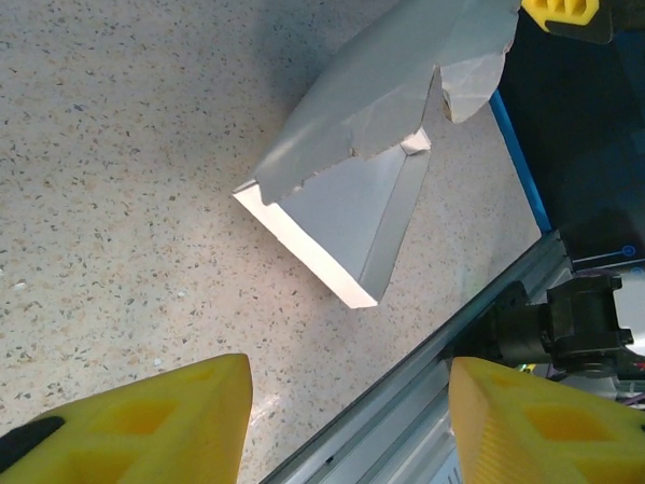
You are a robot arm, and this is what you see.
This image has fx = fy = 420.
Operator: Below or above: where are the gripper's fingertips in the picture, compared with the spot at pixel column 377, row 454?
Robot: The gripper's fingertips appear above the spot at pixel column 377, row 454 in the picture.
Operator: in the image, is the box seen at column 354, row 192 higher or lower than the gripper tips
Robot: The box seen at column 354, row 192 is higher in the image.
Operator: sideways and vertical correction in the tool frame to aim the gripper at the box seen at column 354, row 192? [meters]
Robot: You'd move 0.003 m to the right and 0.077 m down.
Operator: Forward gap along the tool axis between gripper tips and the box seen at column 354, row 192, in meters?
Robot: I'd say 0.292 m.
